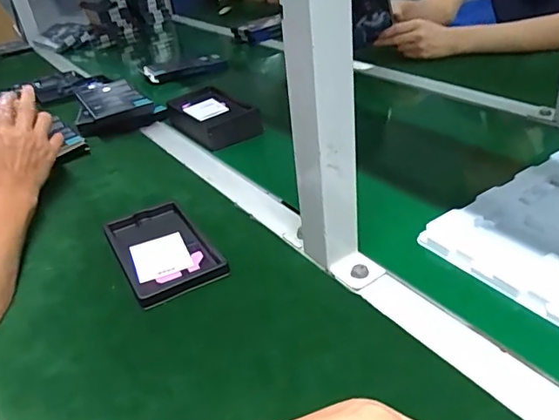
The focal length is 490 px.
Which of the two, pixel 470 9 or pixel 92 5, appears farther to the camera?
pixel 92 5

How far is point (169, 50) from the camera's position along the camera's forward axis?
5.213 feet

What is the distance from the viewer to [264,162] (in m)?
0.765

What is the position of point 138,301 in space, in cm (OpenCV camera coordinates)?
(-13.1, 8.6, 45.9)

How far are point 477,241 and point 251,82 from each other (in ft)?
2.399

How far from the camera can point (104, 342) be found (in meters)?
0.431

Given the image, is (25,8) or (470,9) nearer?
(470,9)

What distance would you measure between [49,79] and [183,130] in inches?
21.57

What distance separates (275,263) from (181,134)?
0.399 m

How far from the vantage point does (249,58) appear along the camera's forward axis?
1.340 metres

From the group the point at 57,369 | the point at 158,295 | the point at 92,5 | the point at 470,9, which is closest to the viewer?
the point at 57,369

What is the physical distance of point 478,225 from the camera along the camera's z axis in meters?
0.513

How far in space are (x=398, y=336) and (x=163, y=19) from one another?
1.498 metres

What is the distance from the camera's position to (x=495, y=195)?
21.58 inches

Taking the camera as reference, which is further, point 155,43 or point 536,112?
point 155,43

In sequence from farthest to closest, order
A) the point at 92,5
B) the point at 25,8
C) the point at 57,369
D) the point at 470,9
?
the point at 25,8, the point at 92,5, the point at 470,9, the point at 57,369

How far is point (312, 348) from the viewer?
407 millimetres

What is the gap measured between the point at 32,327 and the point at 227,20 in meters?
1.506

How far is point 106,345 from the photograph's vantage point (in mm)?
427

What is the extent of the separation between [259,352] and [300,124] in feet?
0.701

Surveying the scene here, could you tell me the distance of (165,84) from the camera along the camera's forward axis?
3.613 ft

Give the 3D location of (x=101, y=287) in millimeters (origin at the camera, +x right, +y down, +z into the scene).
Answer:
(-180, 79, 496)

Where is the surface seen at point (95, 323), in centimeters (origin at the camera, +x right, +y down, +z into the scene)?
(-17.1, 10.5, 45.5)
